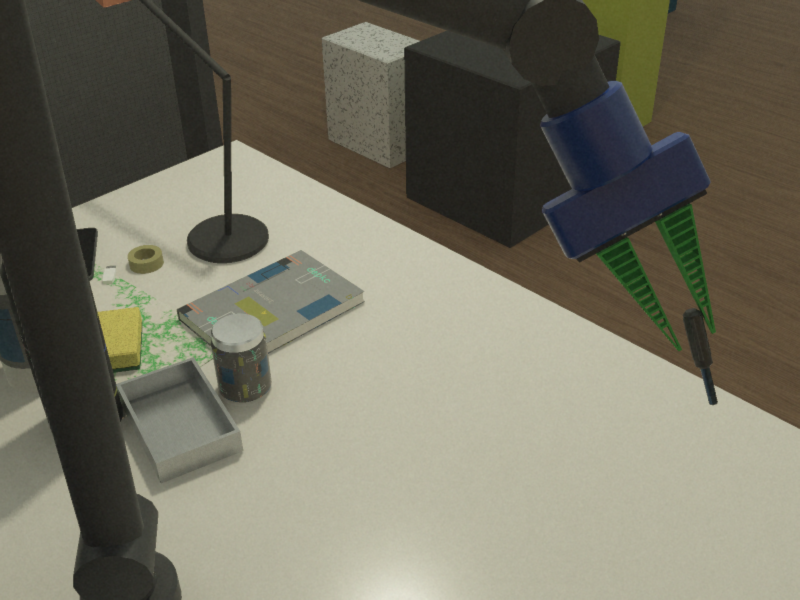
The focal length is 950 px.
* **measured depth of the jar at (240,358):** 115 cm
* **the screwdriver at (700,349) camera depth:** 85 cm
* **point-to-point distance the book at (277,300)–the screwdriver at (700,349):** 66 cm
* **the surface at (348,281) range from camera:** 138 cm
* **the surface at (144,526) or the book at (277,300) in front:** The surface at (144,526)
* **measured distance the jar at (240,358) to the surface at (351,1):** 336 cm
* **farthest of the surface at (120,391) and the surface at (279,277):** The surface at (279,277)
